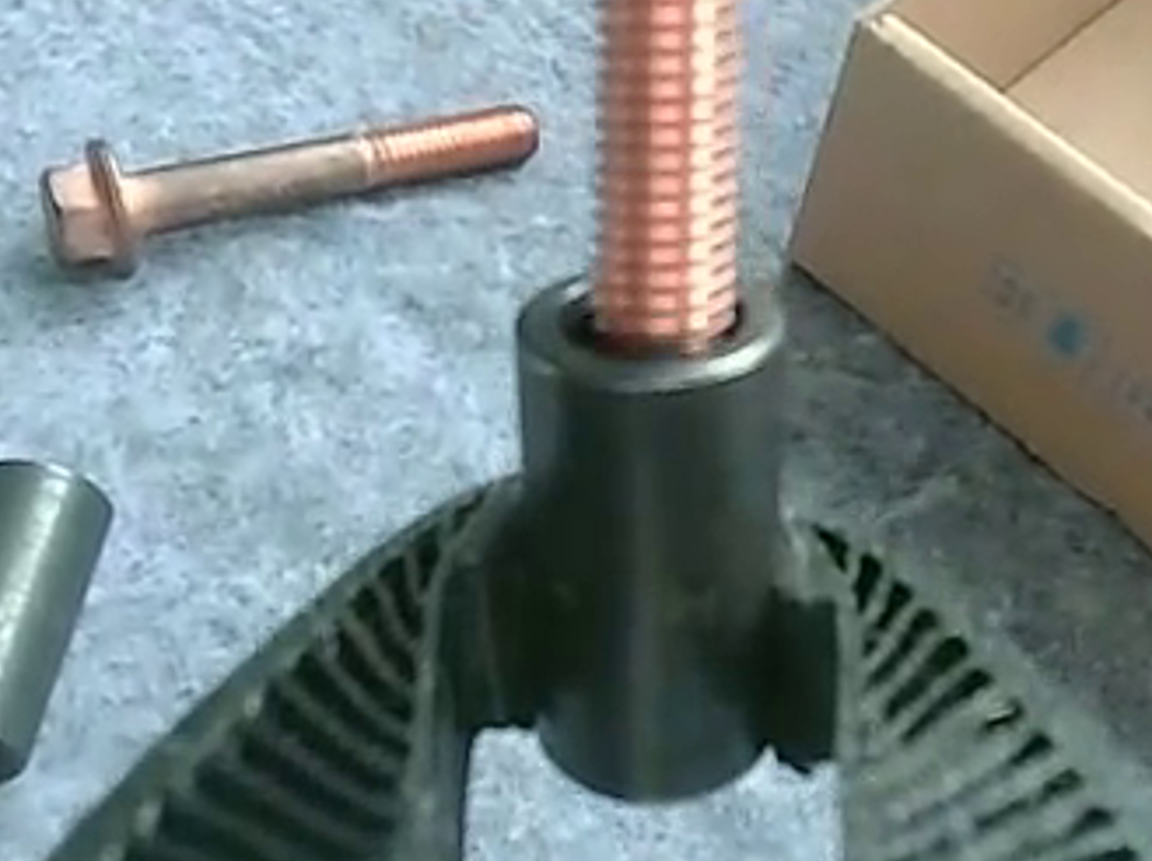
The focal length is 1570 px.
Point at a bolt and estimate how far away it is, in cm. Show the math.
Location: (103, 208)
Edges: (46, 213), (461, 178)
Size in the image = √((461 - 46)² + (213 - 178)²) = 416 px
Physical size ≈ 6.2 cm
Depth = focal length × physical size / size in the image = 1570 × 6.2 / 416 = 23.4 cm
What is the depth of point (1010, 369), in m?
0.23
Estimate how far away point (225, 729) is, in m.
0.09
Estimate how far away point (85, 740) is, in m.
0.19
